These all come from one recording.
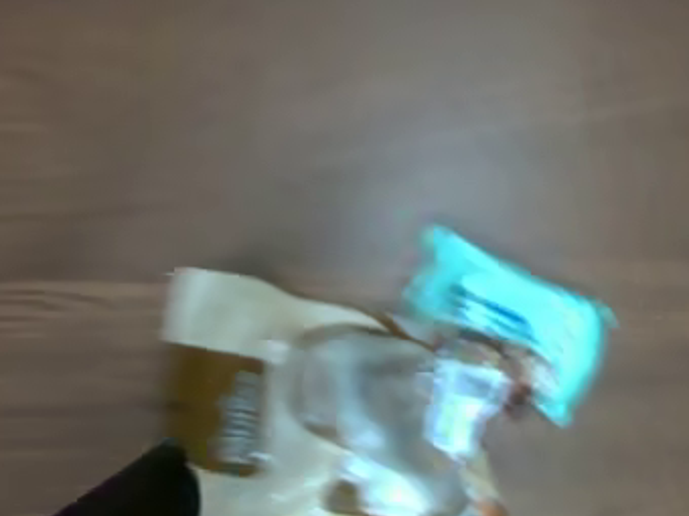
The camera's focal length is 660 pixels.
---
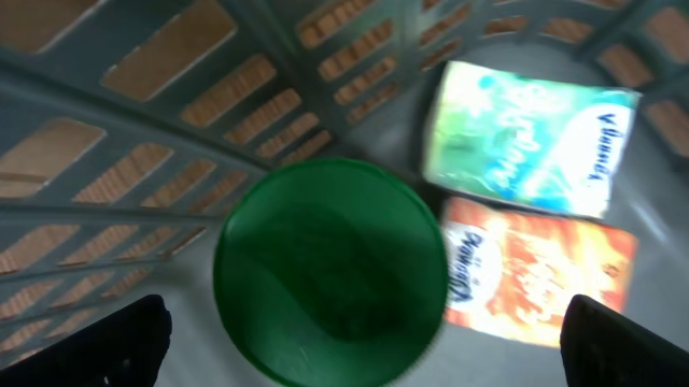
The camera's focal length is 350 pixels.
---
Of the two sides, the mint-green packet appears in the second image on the right.
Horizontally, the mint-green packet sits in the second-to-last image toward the right.
